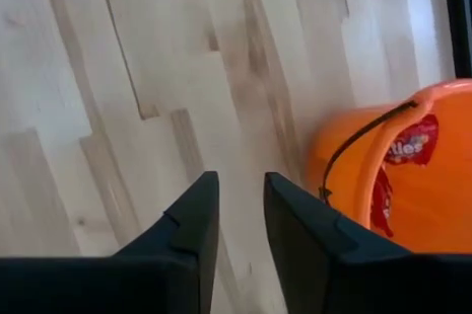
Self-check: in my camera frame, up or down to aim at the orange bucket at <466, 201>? down
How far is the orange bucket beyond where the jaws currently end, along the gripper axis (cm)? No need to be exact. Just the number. 15
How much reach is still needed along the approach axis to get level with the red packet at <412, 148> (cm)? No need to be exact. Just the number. 19
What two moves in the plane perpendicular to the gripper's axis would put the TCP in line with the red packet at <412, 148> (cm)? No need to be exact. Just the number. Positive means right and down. 17, 7
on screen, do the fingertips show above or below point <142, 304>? above
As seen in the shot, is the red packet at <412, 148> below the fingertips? no
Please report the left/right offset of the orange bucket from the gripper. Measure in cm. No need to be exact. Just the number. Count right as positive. 21
